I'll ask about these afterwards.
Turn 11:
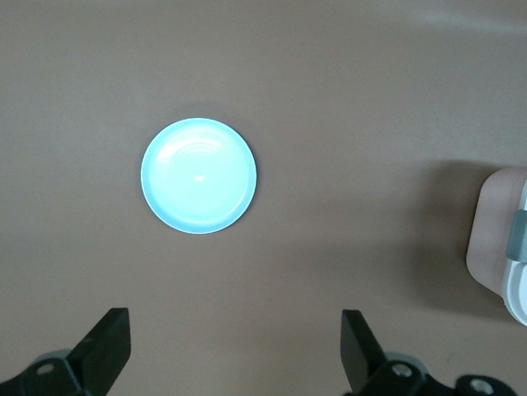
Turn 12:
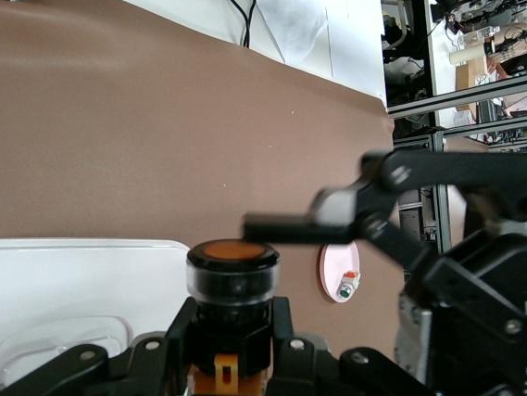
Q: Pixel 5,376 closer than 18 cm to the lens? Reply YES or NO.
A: NO
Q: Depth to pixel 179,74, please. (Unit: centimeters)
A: 61.1
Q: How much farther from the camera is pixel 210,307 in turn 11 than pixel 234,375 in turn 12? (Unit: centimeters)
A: 48.2
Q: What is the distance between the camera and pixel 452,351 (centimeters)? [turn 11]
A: 62.5
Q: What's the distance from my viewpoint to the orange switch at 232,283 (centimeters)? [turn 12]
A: 12.9
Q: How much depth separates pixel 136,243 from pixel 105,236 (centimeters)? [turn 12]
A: 11.9
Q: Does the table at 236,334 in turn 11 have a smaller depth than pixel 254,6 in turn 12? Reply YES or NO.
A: YES
